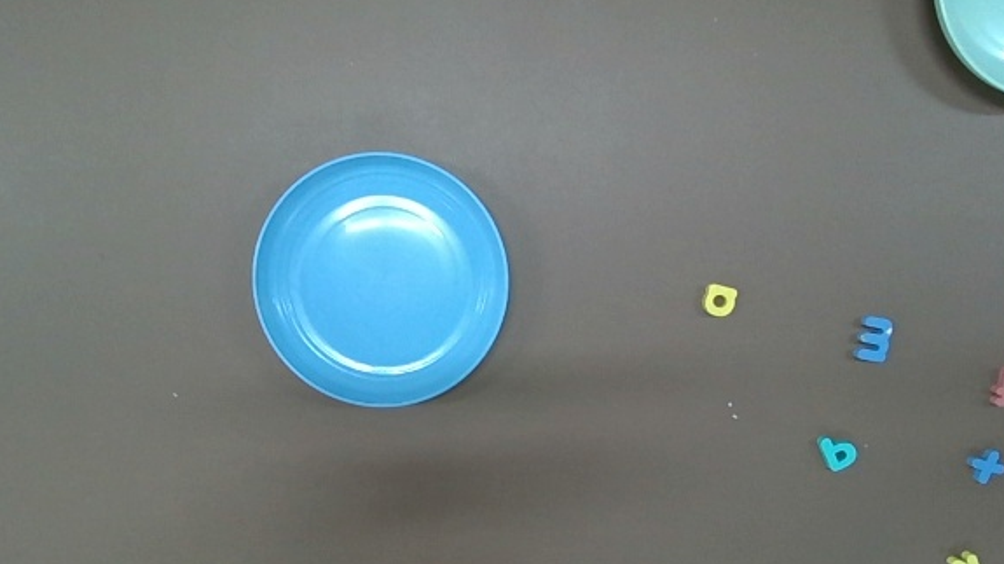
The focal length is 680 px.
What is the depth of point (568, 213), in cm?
54.1
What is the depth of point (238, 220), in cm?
53.8
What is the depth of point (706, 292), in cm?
55.1
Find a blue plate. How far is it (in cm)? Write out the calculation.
Position in the image: (381, 280)
Edges: (252, 279), (508, 279)
Apparent size = 508 − 252 = 256 px
Actual size ≈ 19.8 cm
Distance from the camera = focal length × actual size ÷ apparent size = 680 × 19.8 ÷ 256 = 52.6 cm
